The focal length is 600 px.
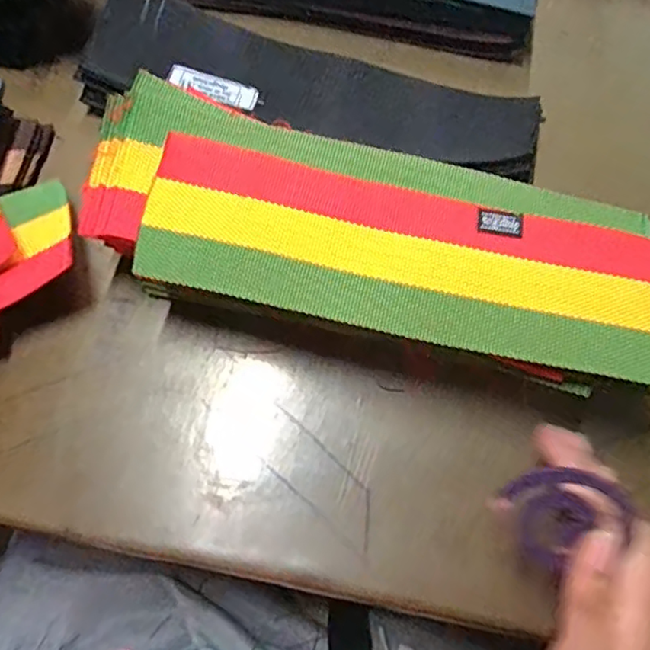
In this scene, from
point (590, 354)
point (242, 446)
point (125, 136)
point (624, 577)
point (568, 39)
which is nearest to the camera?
point (624, 577)

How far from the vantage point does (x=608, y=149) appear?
0.419 m

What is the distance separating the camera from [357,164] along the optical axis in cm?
31.9

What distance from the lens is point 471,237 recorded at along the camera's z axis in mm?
307

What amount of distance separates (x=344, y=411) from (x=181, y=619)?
21.7 centimetres

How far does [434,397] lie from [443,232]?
10.8 centimetres

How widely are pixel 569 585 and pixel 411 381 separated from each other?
139 mm

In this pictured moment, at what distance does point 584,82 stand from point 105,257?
0.364m

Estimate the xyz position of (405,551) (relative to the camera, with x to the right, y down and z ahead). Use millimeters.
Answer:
(45, 124, 336)

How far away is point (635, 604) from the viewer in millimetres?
259

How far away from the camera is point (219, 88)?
0.394m

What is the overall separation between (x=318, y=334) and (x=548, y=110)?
23.8cm

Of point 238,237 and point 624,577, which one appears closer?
point 624,577

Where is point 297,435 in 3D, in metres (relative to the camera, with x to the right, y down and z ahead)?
(-0.016, 0.064, 0.355)

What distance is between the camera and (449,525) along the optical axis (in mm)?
341

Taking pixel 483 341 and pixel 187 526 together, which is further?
pixel 187 526

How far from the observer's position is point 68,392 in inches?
14.26

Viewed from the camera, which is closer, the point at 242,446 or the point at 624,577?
the point at 624,577

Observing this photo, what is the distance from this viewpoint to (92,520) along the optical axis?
34.3cm

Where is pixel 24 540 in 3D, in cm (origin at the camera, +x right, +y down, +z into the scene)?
(-23.4, 16.7, 48.8)

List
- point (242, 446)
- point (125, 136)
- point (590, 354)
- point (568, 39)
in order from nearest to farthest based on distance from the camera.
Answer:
1. point (590, 354)
2. point (125, 136)
3. point (242, 446)
4. point (568, 39)

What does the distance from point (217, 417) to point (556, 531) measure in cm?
19.2

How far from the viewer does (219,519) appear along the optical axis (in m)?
0.346
